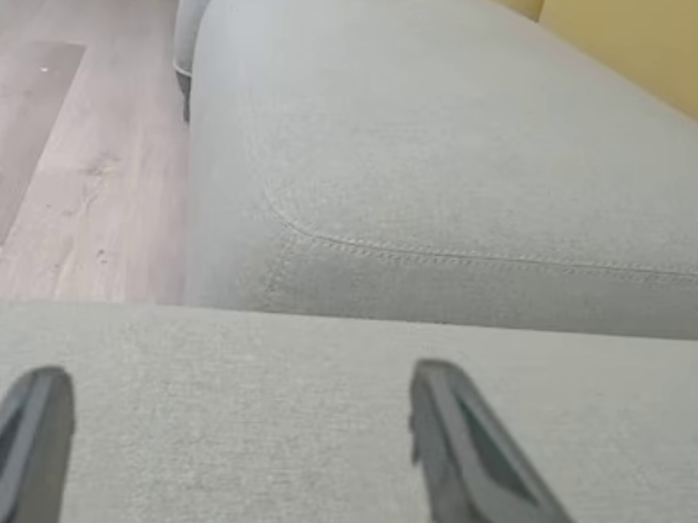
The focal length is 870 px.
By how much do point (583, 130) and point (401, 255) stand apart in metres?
0.307

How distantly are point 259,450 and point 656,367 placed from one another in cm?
23.0

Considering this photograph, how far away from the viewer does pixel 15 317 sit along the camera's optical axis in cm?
39.7

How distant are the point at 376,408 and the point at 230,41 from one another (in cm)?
90.6

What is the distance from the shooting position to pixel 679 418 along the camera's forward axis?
402 millimetres

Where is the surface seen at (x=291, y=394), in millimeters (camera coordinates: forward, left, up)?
(368, 25, -57)

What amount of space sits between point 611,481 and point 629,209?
0.421 meters

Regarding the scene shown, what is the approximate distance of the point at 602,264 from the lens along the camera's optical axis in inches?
26.60

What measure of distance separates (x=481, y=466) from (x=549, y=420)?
1.003 ft

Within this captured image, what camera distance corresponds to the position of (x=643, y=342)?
495 mm

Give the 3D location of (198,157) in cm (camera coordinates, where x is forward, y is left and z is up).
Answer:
(103.5, 18.1, 12.4)

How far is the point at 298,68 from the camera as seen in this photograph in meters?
0.959

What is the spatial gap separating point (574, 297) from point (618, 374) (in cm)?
23.1

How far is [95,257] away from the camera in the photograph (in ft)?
4.076

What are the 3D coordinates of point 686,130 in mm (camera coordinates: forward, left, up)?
(961, -346, 134)

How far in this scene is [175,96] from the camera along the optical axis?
2.022 m

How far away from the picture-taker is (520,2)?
1751mm

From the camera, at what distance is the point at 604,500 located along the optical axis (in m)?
0.331
